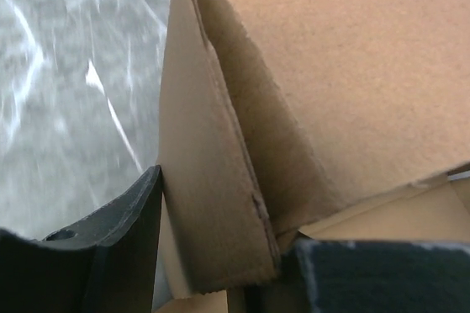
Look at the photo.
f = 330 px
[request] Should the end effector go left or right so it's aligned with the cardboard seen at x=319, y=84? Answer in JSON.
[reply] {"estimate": "right"}
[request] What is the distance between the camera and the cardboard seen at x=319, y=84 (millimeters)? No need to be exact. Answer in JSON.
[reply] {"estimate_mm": 62}
